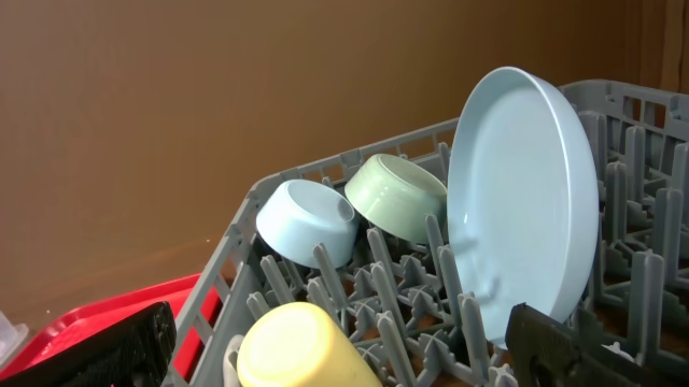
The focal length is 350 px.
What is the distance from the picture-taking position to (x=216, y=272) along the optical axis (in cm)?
34.1

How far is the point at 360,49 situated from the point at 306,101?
0.117 metres

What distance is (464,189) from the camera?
331 millimetres

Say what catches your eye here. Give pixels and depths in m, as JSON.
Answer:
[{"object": "cup", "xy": [296, 349], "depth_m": 0.186}]

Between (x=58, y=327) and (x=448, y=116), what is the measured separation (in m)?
0.693

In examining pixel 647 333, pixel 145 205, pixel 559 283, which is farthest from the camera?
pixel 145 205

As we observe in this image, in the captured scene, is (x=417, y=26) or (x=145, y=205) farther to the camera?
(x=145, y=205)

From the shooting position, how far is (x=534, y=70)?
1.895 ft

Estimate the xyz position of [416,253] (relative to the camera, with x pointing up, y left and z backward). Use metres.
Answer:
(-0.069, -0.085, -0.396)

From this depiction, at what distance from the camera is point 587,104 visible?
0.463 meters

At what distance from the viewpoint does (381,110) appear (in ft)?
1.922

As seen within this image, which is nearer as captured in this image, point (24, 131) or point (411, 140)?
point (411, 140)

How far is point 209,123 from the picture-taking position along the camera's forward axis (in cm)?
57.7

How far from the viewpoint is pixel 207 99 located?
561 mm

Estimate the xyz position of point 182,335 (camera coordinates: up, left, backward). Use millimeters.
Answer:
(-112, 123, -270)

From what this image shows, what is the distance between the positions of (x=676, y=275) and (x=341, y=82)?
1.512ft

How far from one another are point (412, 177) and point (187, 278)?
35.9 cm

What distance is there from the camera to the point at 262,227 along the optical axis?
1.222 ft
